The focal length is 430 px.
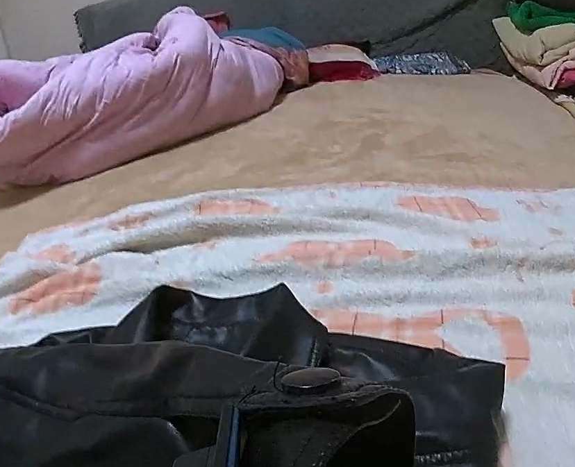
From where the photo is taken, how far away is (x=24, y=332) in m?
0.409

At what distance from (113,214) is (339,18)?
1518 millimetres

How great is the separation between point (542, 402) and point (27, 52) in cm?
299.7

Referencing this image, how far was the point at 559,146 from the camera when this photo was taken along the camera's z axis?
2.353 feet

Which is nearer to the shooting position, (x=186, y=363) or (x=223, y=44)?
(x=186, y=363)

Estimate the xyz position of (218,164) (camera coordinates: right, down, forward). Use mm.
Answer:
(-130, -134, 804)

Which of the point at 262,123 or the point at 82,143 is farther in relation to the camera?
the point at 262,123

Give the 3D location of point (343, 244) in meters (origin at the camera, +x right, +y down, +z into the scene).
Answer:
(0.061, 0.011, 0.460)

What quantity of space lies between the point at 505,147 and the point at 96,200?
2.577ft

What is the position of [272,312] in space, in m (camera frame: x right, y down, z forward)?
(-0.012, 0.062, 0.331)

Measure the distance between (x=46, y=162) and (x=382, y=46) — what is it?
1416mm

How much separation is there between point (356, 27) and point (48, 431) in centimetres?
187.6

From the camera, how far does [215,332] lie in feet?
1.172

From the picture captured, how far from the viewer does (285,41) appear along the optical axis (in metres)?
1.368

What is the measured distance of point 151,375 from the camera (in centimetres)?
23.5

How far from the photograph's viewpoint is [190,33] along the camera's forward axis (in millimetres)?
989

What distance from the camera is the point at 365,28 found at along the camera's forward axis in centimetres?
169.8

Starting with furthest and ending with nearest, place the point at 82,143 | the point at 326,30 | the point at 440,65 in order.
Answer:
the point at 326,30 → the point at 440,65 → the point at 82,143

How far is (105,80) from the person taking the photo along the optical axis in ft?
2.872

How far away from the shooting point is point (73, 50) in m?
2.169

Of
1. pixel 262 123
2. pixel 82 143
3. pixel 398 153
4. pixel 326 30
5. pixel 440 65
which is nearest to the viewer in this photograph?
pixel 398 153

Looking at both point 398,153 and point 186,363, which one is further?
point 398,153

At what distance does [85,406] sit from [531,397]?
0.306 meters
